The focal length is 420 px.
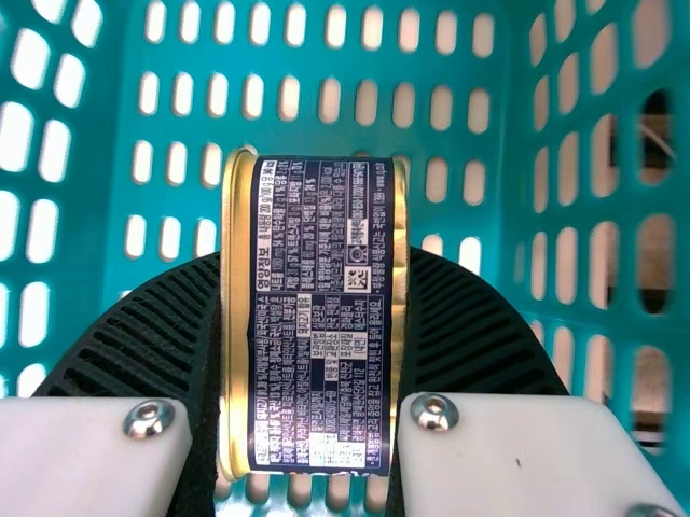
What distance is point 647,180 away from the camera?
116 mm

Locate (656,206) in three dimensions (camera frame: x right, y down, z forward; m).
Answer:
(0.083, -0.012, 0.111)

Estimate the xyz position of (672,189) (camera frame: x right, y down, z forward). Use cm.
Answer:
(8.4, -1.6, 10.6)

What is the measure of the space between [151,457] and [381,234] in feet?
0.223

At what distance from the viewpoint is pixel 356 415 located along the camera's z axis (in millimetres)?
105

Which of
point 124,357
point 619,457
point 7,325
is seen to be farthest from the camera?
point 7,325

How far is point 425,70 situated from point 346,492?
20.7 cm

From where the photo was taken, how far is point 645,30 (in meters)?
0.120

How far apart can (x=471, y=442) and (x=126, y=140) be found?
210 millimetres

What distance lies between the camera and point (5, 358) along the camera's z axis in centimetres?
16.1

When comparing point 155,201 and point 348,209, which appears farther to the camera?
point 155,201

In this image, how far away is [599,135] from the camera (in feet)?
0.450

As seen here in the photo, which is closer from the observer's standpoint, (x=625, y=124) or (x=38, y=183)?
(x=625, y=124)

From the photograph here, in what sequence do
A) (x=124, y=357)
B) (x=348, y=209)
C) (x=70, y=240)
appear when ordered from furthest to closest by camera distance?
(x=70, y=240) > (x=348, y=209) > (x=124, y=357)

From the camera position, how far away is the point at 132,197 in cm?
20.7

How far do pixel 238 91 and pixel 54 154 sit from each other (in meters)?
0.086

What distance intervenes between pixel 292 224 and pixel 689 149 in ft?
0.328

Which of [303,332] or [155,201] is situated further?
[155,201]

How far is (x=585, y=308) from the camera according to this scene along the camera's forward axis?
13.5 cm

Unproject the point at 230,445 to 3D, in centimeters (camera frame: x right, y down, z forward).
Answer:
(-2.9, 4.8, 10.4)

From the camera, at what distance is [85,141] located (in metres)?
0.190

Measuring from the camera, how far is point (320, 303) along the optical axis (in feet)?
0.343

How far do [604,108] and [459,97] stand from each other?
79 millimetres
